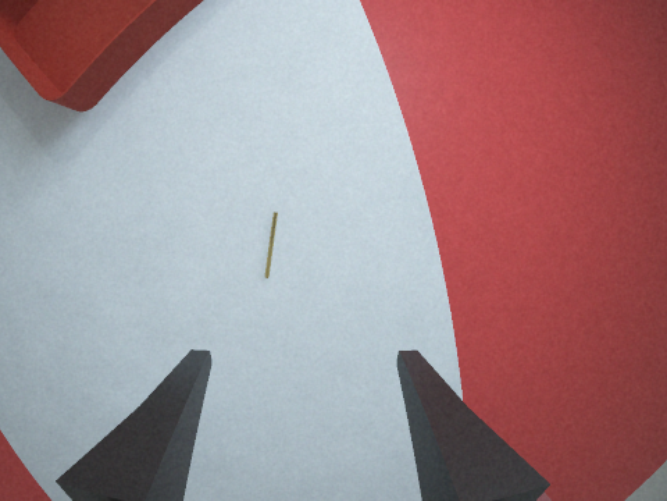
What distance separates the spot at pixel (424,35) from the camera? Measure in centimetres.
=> 130.2cm
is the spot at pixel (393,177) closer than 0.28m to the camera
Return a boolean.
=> false
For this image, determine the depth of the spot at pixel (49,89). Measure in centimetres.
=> 29.0cm
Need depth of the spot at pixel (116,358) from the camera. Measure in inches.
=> 15.5in
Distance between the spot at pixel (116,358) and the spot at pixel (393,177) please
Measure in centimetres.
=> 41.5cm
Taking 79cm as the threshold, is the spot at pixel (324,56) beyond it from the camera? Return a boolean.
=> false
